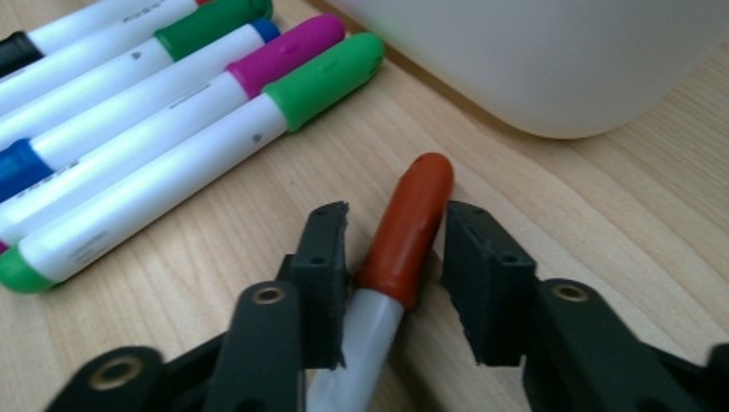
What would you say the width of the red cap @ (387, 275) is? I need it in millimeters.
roughly 13 millimeters

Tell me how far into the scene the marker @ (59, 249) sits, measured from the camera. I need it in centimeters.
Roughly 10 centimeters from the viewpoint.

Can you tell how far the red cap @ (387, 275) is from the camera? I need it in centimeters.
8 centimeters from the camera.

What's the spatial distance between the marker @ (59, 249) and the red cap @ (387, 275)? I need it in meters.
Around 0.09 meters, point to point.

